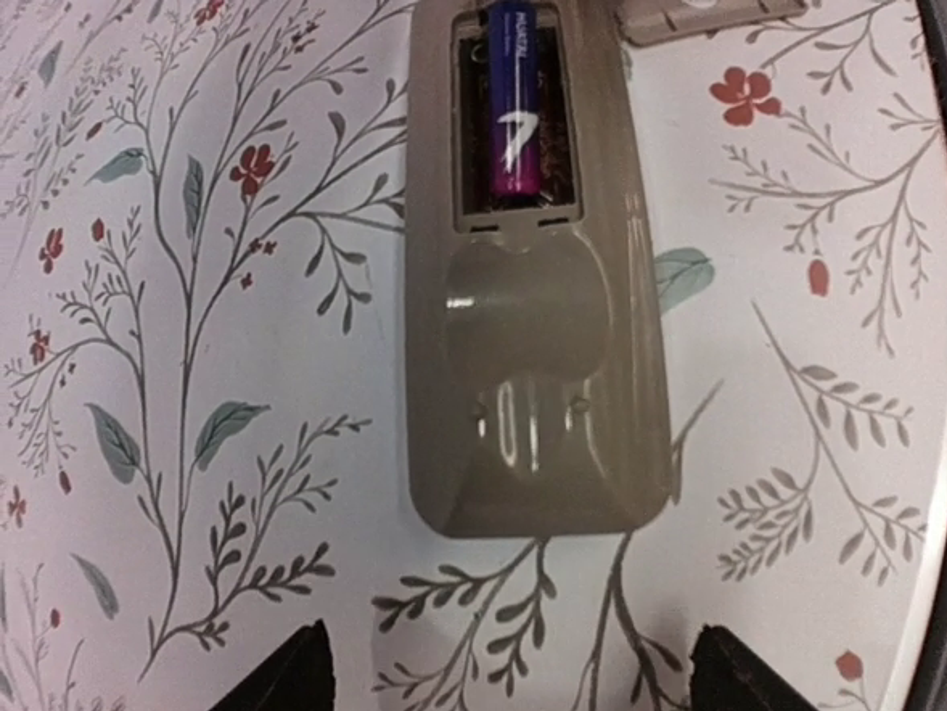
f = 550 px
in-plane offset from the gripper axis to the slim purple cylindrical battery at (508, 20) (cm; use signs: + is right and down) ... [+0, -11]
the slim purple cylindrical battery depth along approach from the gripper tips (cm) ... 6
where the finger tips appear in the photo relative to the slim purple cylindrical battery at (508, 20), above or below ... below
